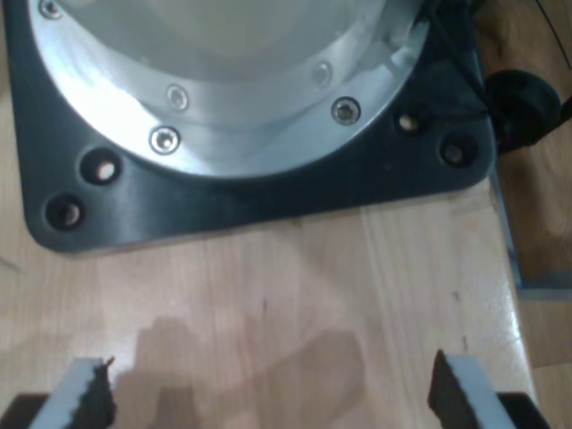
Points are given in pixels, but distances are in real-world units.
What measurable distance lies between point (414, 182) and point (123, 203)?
0.090 metres

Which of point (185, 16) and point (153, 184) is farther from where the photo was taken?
point (153, 184)

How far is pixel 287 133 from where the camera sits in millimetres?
164

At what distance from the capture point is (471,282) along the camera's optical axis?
0.175m

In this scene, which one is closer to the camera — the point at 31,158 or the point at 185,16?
the point at 185,16

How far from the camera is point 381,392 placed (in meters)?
0.170

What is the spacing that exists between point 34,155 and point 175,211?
1.83 inches

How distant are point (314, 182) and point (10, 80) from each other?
3.93 inches

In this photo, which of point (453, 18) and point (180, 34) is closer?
point (180, 34)

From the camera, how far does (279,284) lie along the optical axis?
174 mm

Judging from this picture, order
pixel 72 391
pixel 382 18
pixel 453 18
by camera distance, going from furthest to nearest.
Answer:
1. pixel 453 18
2. pixel 382 18
3. pixel 72 391

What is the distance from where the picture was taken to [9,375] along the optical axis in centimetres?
17.0

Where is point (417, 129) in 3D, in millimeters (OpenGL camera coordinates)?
(42, 27, -178)

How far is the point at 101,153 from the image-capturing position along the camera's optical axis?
0.175m

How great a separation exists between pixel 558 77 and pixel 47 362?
98.5cm

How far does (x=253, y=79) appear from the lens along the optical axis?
0.478ft

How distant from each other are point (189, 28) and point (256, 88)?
0.112 ft

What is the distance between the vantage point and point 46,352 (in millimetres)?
171

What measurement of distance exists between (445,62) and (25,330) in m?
0.155

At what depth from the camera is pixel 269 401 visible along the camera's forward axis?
170mm

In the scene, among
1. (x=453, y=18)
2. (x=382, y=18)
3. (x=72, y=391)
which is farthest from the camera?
(x=453, y=18)

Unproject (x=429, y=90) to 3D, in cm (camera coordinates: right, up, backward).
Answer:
(4.5, 3.9, -17.8)

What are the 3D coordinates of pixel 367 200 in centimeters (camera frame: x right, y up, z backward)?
(2.5, 0.4, -17.3)
